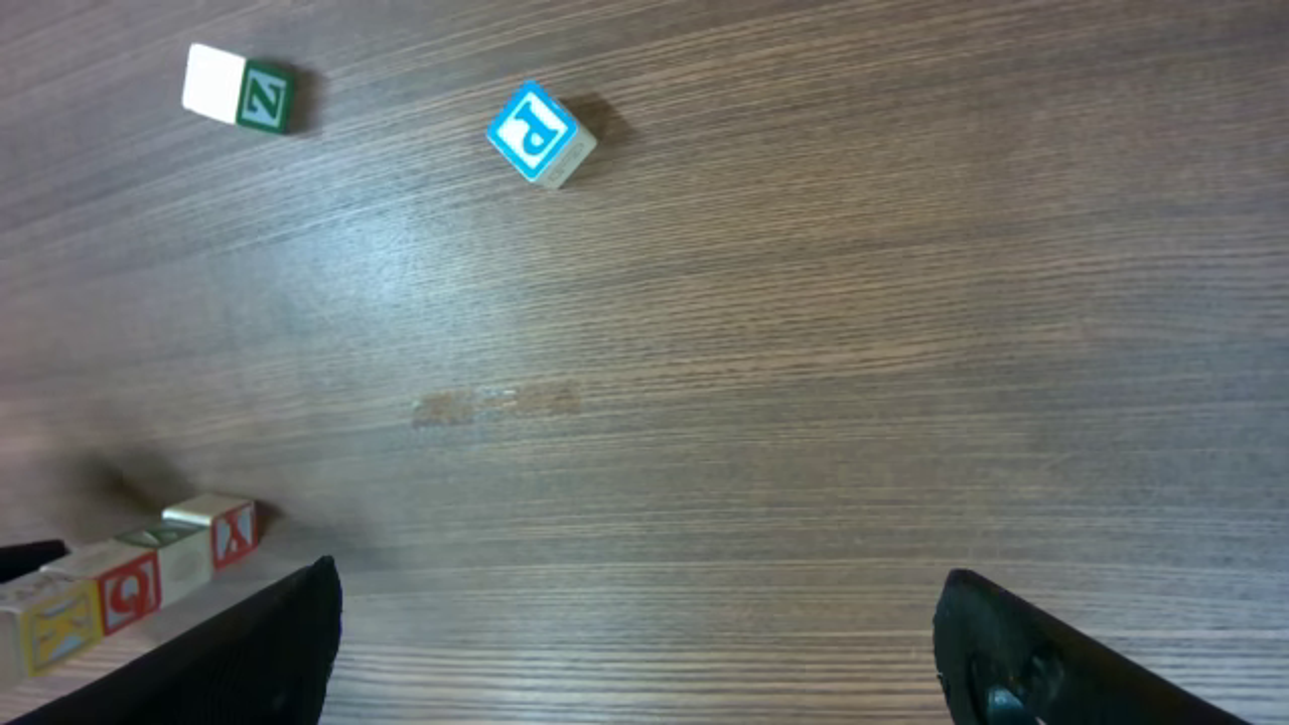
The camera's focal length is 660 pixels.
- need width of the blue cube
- 1.5 inches
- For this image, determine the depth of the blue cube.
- 10.4 inches
